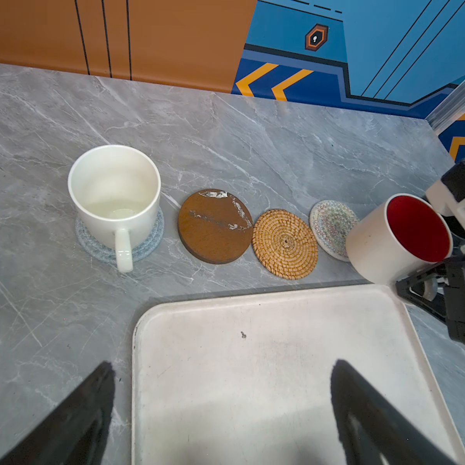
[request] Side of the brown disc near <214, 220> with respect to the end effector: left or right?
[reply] Left, judging by the image.
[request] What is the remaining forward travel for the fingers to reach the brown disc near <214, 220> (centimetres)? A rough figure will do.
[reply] 28 centimetres forward.
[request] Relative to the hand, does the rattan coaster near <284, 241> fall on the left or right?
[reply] Hmm, right.
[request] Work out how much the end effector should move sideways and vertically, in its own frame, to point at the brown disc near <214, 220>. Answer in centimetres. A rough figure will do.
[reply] The sideways and vertical offset from the gripper's axis to the brown disc near <214, 220> is 1 centimetre to the left and 7 centimetres down.
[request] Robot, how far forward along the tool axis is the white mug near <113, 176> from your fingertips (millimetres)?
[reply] The white mug near <113, 176>: 225 millimetres.
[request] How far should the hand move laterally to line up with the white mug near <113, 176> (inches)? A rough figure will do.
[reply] Maybe 5 inches to the left.
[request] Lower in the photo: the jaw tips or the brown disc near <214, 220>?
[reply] The jaw tips are lower in the photo.
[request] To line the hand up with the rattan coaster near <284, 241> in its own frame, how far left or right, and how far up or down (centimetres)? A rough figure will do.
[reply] Move 9 centimetres to the right and 11 centimetres down.
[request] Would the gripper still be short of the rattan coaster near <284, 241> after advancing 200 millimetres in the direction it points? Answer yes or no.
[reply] Yes
